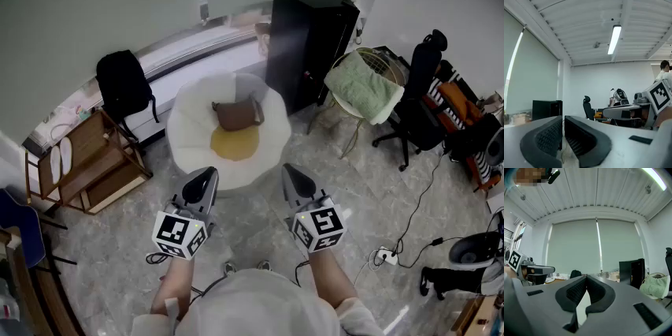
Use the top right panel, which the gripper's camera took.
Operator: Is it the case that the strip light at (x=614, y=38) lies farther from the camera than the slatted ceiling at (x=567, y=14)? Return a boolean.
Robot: True
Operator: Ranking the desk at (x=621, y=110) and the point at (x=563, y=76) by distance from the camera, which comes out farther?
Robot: point at (x=563, y=76)
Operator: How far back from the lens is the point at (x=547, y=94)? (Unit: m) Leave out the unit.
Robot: 1.79
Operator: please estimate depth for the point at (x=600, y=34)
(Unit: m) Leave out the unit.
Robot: 2.07
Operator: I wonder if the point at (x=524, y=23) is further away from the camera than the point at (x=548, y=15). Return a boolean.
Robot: False
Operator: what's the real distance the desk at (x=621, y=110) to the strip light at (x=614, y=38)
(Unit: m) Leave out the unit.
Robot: 2.09
